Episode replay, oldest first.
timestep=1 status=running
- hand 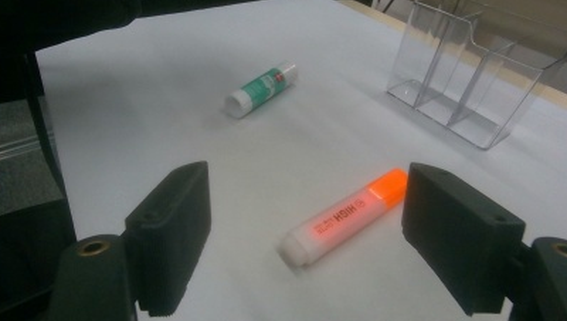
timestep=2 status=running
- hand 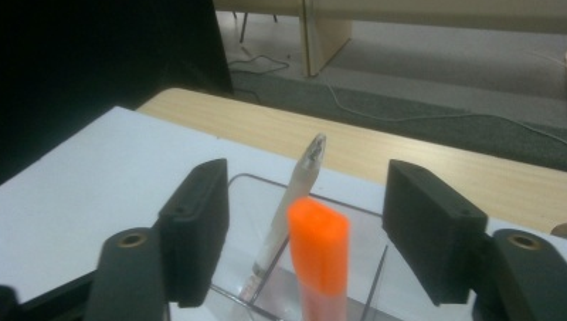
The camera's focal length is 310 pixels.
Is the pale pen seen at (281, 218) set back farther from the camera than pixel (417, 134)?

nope

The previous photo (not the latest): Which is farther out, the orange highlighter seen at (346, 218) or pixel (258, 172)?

pixel (258, 172)

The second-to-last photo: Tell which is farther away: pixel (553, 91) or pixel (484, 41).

pixel (553, 91)

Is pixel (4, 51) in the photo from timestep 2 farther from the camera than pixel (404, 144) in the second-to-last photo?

yep

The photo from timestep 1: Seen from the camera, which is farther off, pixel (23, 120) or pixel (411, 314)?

pixel (23, 120)

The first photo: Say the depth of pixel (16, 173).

109.1 cm

